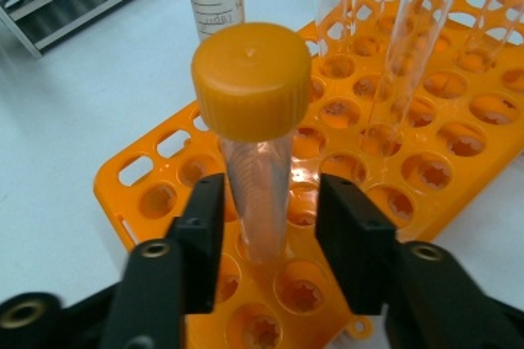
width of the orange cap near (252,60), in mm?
17 millimeters
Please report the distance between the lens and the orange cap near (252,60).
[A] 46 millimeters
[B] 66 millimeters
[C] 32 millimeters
A
